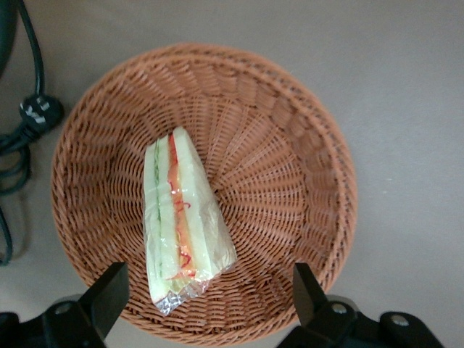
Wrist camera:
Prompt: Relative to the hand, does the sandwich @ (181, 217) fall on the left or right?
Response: To grasp the sandwich @ (181, 217), the jaws have to slide left.

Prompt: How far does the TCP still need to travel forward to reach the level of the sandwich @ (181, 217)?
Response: The gripper's remaining advance to be level with the sandwich @ (181, 217) is 5.4 centimetres.

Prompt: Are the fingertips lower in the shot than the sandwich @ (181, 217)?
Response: Yes.

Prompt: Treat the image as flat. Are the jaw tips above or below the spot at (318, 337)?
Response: In the image, the jaw tips are above the spot at (318, 337).

